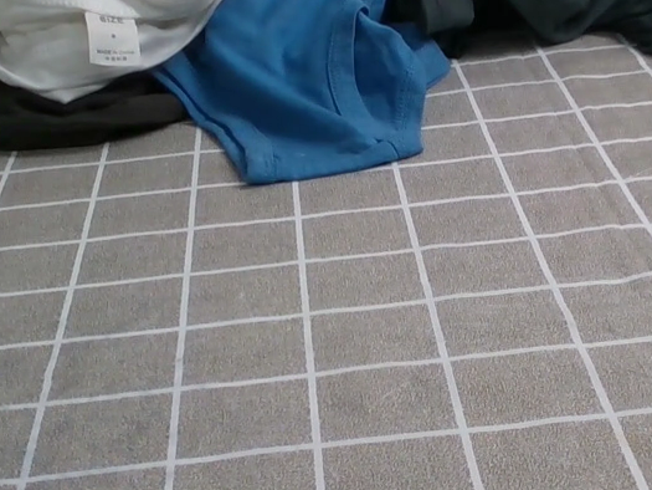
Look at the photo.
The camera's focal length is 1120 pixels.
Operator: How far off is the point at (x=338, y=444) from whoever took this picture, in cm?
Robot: 36.8cm or so.
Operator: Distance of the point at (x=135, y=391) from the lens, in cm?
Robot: I'd estimate 40.2cm.
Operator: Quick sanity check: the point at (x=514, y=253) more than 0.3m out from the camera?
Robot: Yep
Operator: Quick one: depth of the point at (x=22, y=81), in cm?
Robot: The depth is 58.6cm.
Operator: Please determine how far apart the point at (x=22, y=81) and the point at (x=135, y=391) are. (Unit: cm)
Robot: Around 24.5cm, point to point.
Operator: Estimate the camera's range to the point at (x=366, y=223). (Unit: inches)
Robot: I'd say 19.4in.
